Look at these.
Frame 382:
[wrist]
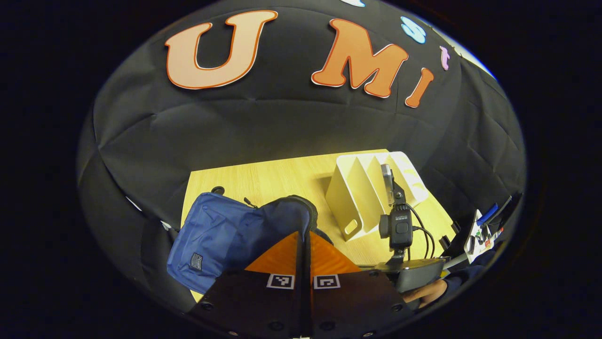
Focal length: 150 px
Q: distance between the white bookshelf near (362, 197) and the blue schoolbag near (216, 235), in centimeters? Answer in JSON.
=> {"value_cm": 44.1}
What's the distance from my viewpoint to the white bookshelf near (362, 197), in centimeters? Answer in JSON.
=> {"value_cm": 45.1}
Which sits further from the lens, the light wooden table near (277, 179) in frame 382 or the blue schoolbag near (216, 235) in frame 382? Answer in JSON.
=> {"value": "light wooden table"}
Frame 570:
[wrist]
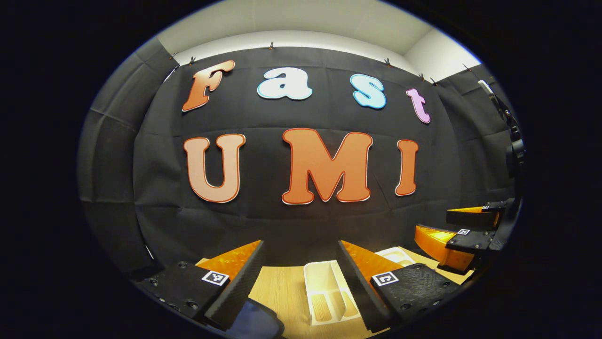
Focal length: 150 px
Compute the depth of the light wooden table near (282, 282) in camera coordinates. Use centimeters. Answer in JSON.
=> {"value_cm": 46.8}
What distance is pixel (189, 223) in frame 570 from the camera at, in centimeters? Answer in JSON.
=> {"value_cm": 52.7}
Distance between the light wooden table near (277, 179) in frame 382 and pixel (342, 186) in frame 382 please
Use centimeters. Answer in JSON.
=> {"value_cm": 27.5}
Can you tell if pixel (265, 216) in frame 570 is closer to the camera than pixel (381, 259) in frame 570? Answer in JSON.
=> {"value": false}
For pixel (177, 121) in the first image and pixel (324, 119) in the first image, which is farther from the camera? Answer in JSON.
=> {"value": "pixel (324, 119) in the first image"}
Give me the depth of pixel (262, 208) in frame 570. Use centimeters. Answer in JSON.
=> {"value_cm": 54.6}
